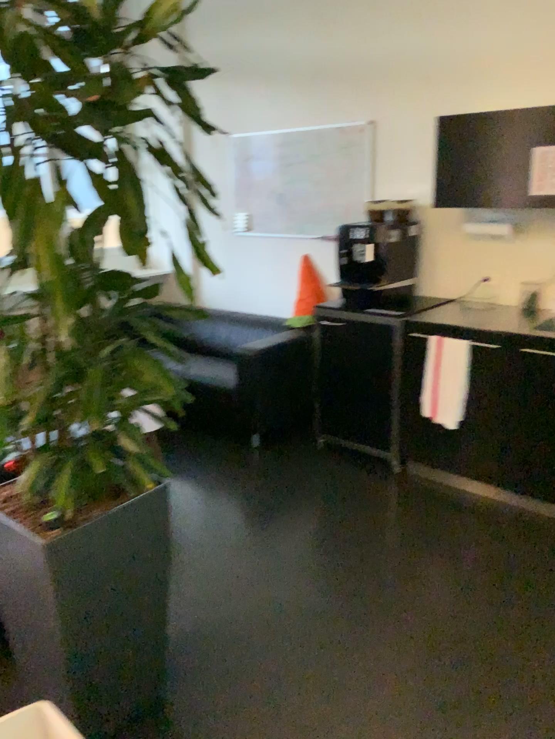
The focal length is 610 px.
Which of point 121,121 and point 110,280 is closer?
point 121,121

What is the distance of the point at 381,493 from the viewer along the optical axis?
10.6ft

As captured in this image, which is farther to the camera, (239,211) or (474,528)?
(239,211)

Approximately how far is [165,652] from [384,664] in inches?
29.4

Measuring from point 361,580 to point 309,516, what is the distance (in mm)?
549

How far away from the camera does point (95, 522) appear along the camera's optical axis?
1613mm

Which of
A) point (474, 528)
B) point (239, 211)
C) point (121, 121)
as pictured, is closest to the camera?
point (121, 121)

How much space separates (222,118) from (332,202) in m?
1.11

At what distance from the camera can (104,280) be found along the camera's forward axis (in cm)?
161

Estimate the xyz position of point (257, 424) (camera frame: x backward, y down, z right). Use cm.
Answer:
(-376, 39, -12)

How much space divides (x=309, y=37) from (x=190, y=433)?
99.4 inches

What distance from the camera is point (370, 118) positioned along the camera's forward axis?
12.0 feet

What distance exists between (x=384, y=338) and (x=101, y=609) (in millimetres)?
2053

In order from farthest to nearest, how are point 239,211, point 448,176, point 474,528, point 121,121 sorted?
1. point 239,211
2. point 448,176
3. point 474,528
4. point 121,121

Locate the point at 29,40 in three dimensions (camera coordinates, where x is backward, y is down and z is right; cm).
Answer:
(-142, -75, -57)

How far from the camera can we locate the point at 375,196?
374 cm

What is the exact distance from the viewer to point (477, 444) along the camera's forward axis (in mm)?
3021

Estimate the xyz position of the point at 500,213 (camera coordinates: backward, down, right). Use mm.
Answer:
(-3254, -786, 1189)

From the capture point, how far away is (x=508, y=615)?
2.29 m

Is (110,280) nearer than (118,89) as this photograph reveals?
No

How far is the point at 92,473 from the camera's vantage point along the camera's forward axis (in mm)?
1551

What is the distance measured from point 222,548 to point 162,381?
1.41 metres

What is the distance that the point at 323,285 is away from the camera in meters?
4.12
